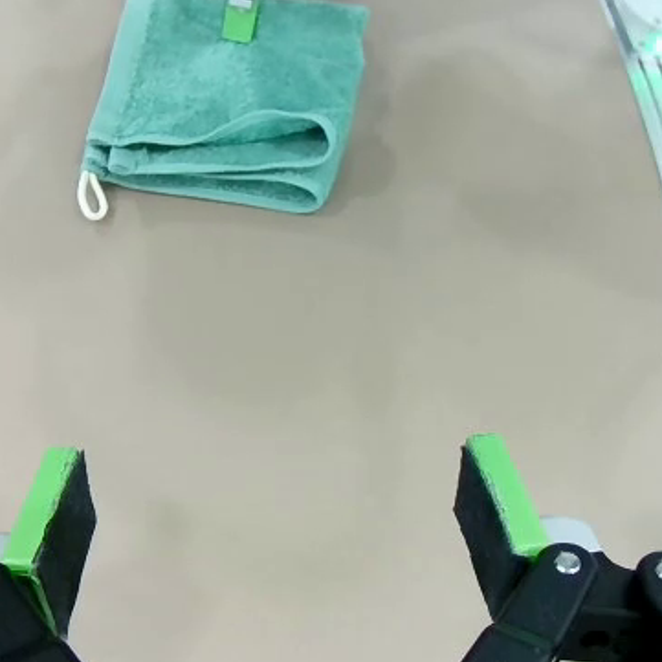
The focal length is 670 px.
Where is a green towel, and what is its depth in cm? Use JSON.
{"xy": [208, 116], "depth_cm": 43.0}
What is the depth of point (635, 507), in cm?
33.4
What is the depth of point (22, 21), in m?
0.52
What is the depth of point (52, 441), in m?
0.35
